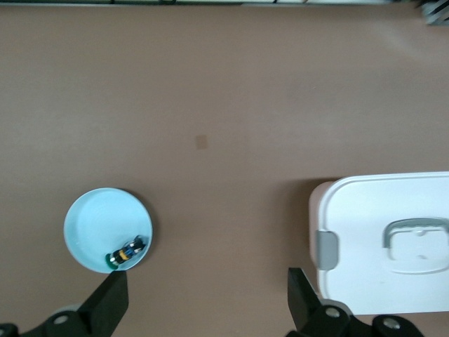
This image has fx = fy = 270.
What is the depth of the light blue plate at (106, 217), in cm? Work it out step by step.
Actual size ≈ 18.5 cm
Edges: (64, 230), (151, 230)
Apparent size = 151 - 64 = 87 px
Distance = focal length × actual size / apparent size = 270 × 18.5 / 87 = 57.4 cm
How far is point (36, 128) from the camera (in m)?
0.58
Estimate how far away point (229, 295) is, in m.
0.61
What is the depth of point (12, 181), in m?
0.59
